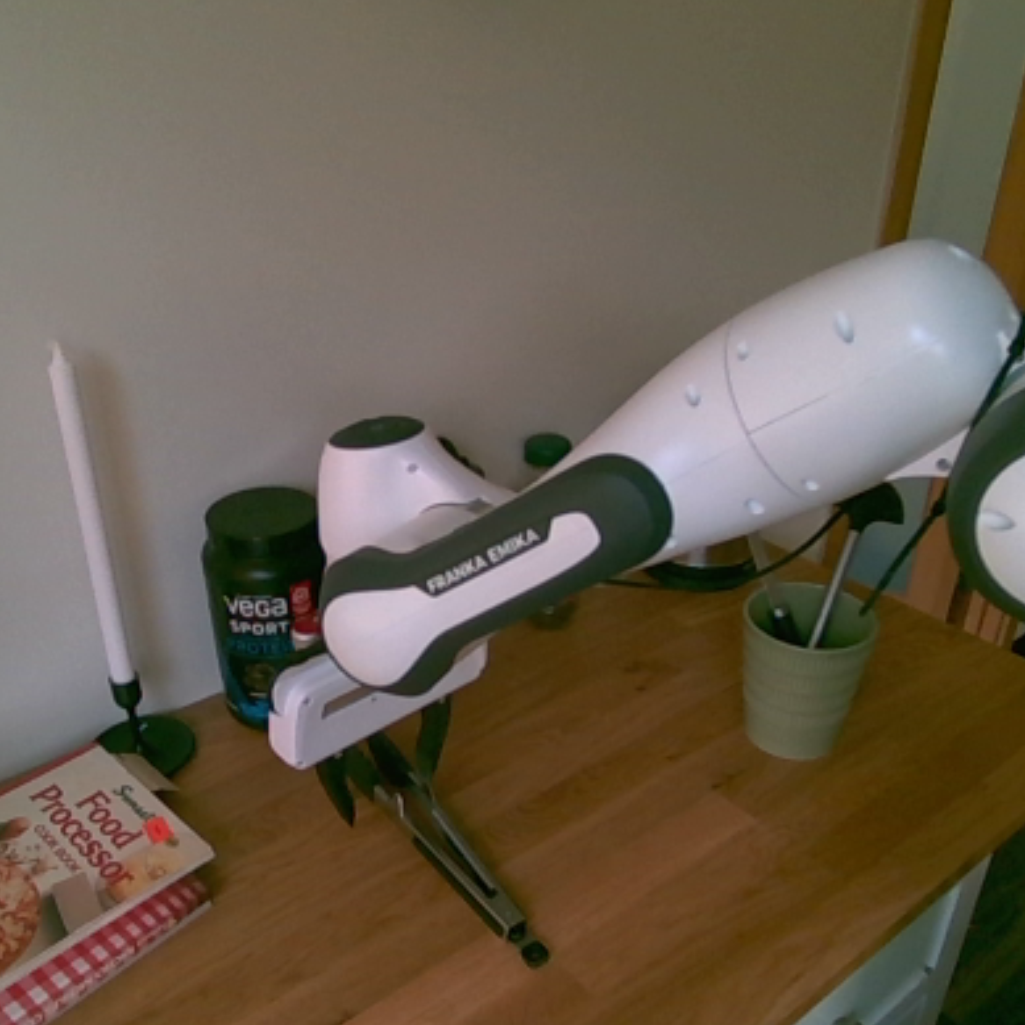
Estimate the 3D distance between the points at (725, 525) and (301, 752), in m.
0.395
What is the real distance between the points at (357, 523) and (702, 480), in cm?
27.9
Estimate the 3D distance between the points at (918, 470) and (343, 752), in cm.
49.9
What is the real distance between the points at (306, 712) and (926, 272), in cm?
51.1
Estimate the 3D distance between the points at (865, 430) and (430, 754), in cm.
53.7
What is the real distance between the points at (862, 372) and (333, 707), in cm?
47.5
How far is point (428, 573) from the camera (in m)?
0.608
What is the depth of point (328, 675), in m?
0.791
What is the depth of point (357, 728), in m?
0.833
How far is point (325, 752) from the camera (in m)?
0.821
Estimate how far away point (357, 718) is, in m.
0.828
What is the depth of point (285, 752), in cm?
80.7
